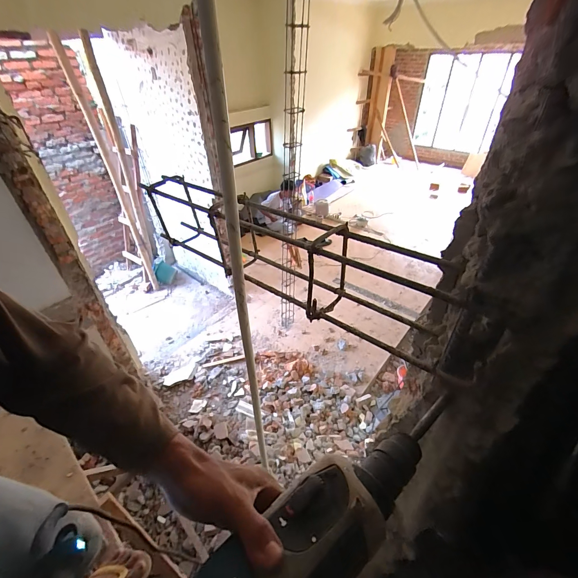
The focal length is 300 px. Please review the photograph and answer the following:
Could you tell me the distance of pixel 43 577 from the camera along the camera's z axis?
26.4cm

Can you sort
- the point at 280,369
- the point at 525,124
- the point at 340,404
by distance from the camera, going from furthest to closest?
1. the point at 280,369
2. the point at 340,404
3. the point at 525,124

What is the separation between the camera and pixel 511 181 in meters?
0.239

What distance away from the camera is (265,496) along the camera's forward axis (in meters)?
0.297

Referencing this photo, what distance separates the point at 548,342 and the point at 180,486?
0.419 m

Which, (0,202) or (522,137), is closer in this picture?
(522,137)

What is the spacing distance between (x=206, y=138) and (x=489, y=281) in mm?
2805

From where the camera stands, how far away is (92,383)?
303mm

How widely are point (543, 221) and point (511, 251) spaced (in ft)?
0.104

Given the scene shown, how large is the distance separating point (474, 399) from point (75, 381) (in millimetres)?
436

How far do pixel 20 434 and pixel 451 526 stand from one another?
2077 mm

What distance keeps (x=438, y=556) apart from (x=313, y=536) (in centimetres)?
198.5

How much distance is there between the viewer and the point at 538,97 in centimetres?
21.3

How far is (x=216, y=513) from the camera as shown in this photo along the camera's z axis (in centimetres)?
26.1

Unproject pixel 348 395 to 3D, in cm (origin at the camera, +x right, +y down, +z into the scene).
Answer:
(49.8, 90.2, 253.9)

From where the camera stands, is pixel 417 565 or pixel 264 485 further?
pixel 417 565

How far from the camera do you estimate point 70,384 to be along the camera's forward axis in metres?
0.294

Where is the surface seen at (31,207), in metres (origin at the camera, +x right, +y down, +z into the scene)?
(-1.353, -0.429, 1.583)

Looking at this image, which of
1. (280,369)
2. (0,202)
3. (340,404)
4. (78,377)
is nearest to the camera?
(78,377)

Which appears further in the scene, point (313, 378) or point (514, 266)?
point (313, 378)

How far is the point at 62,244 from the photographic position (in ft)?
5.881

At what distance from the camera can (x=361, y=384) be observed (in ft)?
8.580

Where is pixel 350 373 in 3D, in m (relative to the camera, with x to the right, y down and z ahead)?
(0.552, 0.758, 2.702)
